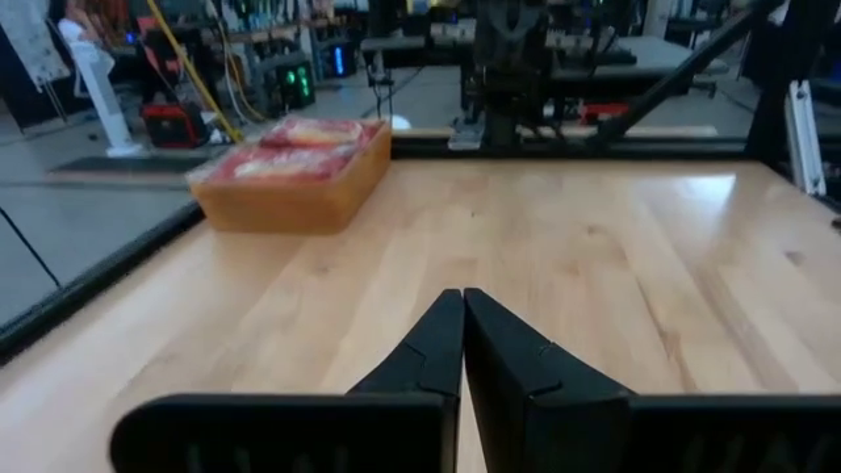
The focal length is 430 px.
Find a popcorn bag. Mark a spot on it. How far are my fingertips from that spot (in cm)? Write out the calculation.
Where the fingertips would meet: pixel (463, 315), depth ≈ 11.0 cm
Popcorn bag: pixel (291, 184), depth ≈ 45.0 cm
Forward = object depth - fingertip depth = 45.0 - 11.0 = 34.0 cm
Right of the fingertips ≈ -15.1 cm
Down from the fingertips ≈ -7.8 cm
Straight-line distance = √(forward² + right² + down²) = √(34.0² + (-15.1)² + (-7.8)²) = 38.0 cm
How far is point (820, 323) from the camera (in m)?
0.312
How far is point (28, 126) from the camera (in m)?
4.139
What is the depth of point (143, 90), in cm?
396.2
